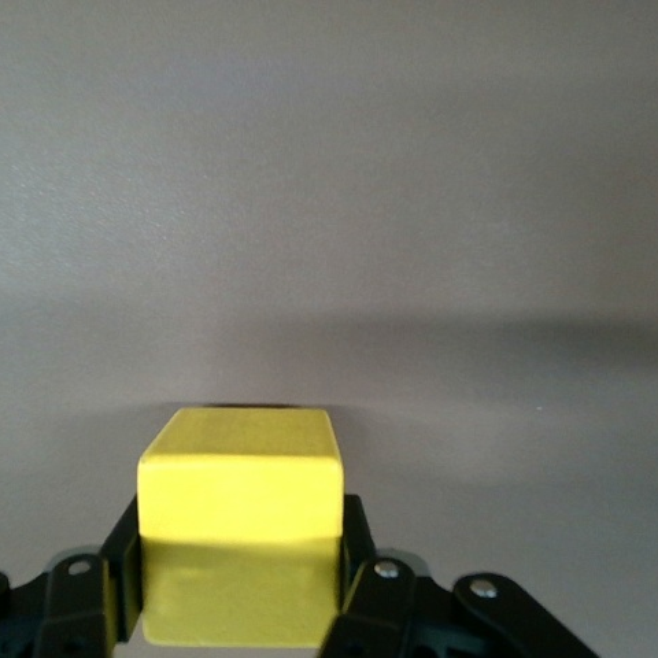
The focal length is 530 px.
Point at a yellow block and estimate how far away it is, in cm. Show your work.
Position in the image: (241, 483)
Edge pixels: (140, 527), (340, 527)
Apparent size = 340 - 140 = 200 px
True size ≈ 5.0 cm
Depth = focal length · true size / apparent size = 530 · 5.0 / 200 = 13.2 cm
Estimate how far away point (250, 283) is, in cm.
18.4
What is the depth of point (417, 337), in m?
0.19
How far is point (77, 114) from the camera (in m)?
0.18
